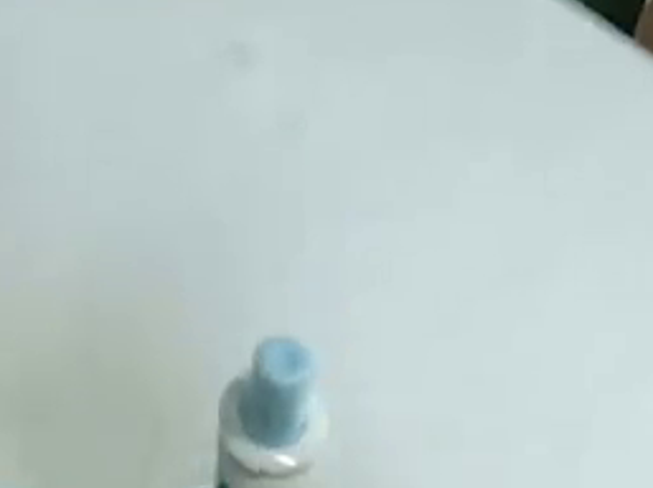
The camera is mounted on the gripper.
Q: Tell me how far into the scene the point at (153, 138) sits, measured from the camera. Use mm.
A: 527 millimeters, roughly.
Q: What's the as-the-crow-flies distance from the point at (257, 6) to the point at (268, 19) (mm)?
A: Looks like 11 millimeters.
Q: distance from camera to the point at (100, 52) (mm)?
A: 563 millimeters, roughly.
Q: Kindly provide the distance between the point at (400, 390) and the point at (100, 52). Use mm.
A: About 235 millimeters, straight-line.
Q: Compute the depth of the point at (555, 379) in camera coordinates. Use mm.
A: Roughly 448 millimeters.
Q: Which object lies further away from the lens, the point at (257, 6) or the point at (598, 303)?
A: The point at (257, 6) is further away.
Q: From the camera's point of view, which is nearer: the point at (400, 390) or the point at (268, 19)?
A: I'd say the point at (400, 390).
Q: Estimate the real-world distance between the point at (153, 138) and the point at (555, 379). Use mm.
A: The distance is about 211 millimeters.
